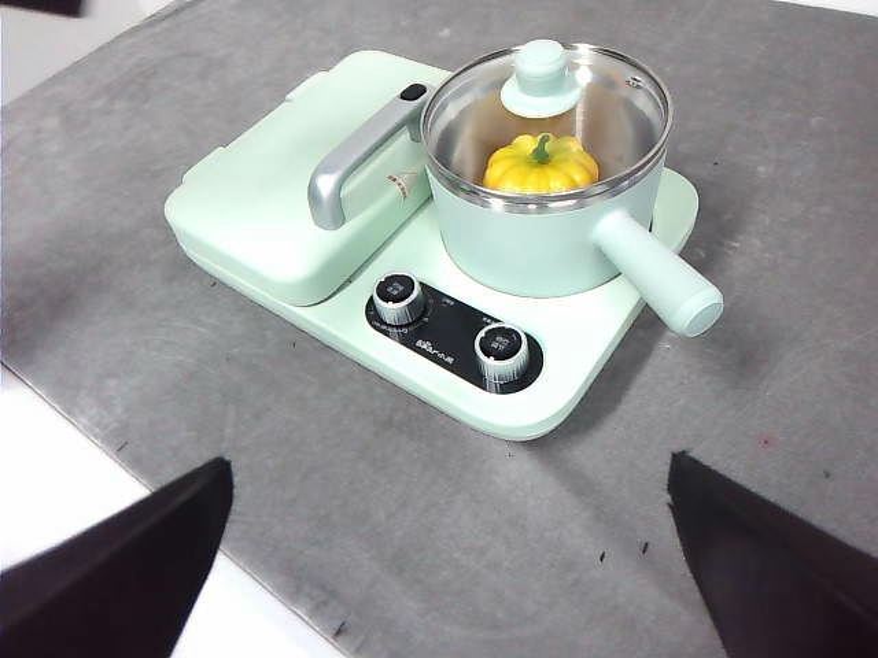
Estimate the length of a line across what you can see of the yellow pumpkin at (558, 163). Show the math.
Actual span ≈ 7.3 cm
Opposite edges: (489, 163), (596, 163)
Apparent span = 596 - 489 = 107 px
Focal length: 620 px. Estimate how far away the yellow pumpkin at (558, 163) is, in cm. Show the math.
Depth = focal length * actual span / apparent span = 620 * 7.3 / 107 = 42.3 cm
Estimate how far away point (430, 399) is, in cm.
39.9
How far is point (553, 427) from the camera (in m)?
0.379
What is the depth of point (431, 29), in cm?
75.1
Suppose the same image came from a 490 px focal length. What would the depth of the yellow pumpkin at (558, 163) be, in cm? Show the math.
Depth = focal length * actual span / apparent span = 490 * 7.3 / 107 = 33.4 cm
